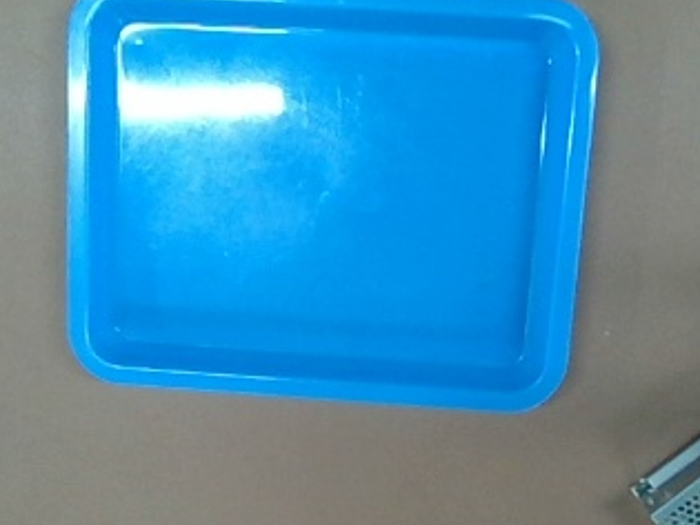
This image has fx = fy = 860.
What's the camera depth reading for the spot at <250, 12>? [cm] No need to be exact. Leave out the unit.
56

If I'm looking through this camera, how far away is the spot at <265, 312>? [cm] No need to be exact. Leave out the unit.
59

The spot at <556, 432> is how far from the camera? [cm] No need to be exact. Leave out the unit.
60

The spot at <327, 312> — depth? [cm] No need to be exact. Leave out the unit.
59

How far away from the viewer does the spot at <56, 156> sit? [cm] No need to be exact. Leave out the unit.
59

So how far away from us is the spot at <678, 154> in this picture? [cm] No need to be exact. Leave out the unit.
57

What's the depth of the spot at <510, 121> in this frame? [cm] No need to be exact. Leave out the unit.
57

